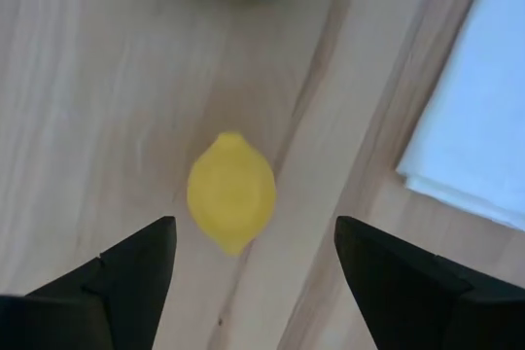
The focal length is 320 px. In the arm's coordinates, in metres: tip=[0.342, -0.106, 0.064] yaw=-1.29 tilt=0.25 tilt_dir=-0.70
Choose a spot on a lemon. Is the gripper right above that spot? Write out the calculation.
Lemon: at (230, 192)
Going straight down, the gripper lands at: (239, 207)
Gap right in the picture ≈ -0.003 m
Gap up in the picture ≈ 0.007 m
Picture right, in the arm's axes = (cos(yaw), sin(yaw)) = (cos(-1.29), sin(-1.29)) = (0.277, -0.961)
Picture up, in the arm's axes = (-sin(yaw), cos(yaw)) = (0.961, 0.277)
Move = gap right × picture right + gap up × picture up = -0.003 × (0.277, -0.961) + 0.007 × (0.961, 0.277) = (0.006, 0.005) m
Goal = tip + move = (0.342, -0.106) + (0.006, 0.005) = (0.348, -0.101) m
Length of the move = √(0.006² + 0.005²) = 0.008 m
Lined up (within 0.02 m)? 0.008 < 0.02, so yes
